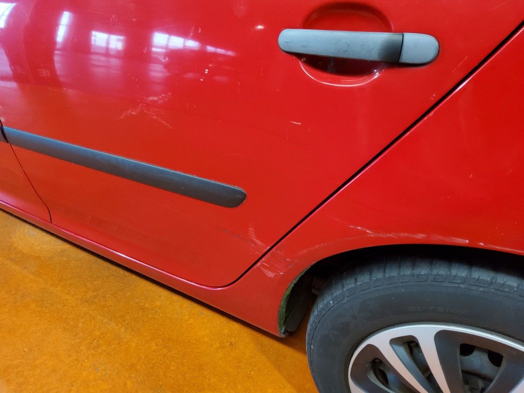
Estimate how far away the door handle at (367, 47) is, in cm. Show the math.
Endpoints: (278, 44), (438, 50)
Physical size ≈ 20.4 cm
Size in pixels = √((438 − 278)² + (50 − 44)²) = 160 px
Focal length ≈ 390 px
Distance = focal length × physical size / size in pixels = 390 × 20.4 / 160 = 49.7 cm
